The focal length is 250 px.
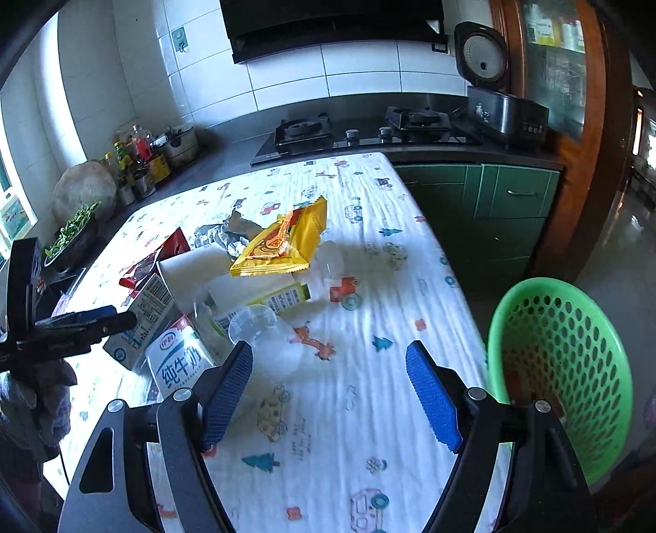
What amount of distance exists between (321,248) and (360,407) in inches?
6.35

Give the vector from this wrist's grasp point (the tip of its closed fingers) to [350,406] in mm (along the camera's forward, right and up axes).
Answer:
(57, 18, -67)

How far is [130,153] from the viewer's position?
0.73 meters

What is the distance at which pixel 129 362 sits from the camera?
184 mm

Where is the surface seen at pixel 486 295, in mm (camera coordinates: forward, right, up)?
(1041, 772, -77)

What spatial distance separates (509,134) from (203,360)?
3.177 feet

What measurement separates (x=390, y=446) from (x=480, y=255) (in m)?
0.93

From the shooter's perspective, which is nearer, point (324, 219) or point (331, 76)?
point (324, 219)

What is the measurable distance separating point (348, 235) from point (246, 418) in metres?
0.25

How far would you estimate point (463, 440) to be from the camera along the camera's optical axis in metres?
0.06

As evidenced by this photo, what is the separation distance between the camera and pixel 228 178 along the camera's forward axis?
0.59 meters

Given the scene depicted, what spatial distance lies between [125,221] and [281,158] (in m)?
0.56

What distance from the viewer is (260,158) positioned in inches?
27.68

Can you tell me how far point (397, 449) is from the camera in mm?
154

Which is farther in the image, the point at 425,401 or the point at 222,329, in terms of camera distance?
the point at 222,329

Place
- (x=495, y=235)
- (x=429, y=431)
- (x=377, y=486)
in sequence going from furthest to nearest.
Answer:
(x=495, y=235) → (x=429, y=431) → (x=377, y=486)

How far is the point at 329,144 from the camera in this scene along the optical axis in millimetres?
702

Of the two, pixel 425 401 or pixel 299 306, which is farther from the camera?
pixel 299 306

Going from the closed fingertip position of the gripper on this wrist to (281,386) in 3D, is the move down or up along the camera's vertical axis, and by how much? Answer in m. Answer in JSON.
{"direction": "down", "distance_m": 0.058}

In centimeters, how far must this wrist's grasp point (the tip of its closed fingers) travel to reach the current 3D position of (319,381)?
9.2

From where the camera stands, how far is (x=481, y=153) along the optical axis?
580mm

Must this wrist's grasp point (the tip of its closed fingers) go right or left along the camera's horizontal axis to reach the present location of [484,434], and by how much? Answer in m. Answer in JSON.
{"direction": "right", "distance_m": 0.045}

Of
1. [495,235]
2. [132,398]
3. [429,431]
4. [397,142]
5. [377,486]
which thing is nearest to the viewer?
[377,486]

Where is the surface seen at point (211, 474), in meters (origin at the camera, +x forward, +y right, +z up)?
(0.150, -0.098, -0.167)

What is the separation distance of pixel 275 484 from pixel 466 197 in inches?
32.98

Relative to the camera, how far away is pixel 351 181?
18.02 inches

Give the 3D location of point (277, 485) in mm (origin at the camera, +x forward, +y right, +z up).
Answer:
(144, -38, -160)
